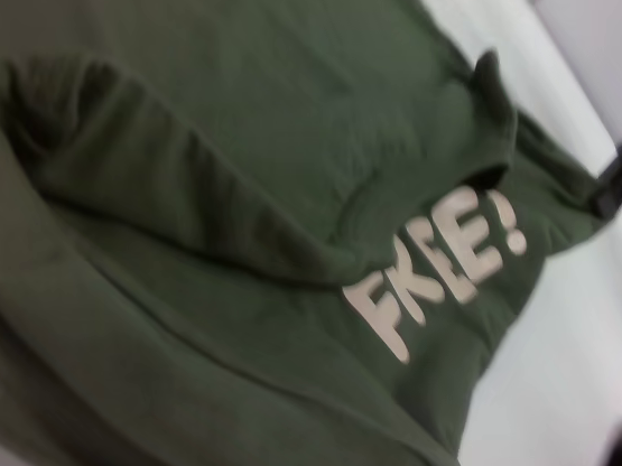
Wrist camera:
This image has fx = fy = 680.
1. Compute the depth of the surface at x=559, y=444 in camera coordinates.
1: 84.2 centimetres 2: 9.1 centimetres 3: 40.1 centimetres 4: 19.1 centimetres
3
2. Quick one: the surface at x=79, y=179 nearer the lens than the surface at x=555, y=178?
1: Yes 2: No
1
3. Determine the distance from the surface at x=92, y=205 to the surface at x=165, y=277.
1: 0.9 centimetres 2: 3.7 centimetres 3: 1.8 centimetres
2
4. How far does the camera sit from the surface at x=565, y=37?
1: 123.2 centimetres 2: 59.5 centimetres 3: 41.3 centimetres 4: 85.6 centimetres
4
